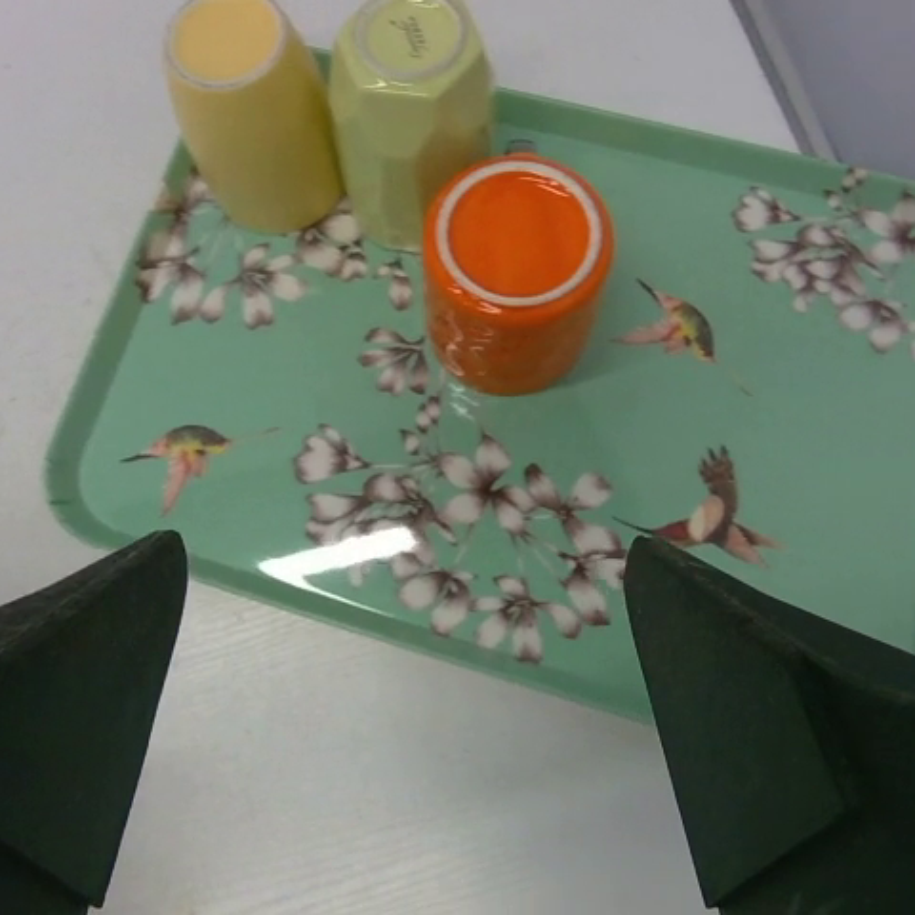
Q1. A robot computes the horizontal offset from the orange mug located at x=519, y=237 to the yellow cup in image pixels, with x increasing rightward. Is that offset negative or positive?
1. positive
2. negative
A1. 2. negative

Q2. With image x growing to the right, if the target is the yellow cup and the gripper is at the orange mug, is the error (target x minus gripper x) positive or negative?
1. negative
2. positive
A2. 1. negative

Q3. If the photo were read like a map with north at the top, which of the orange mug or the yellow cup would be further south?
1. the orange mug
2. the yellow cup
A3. 1. the orange mug

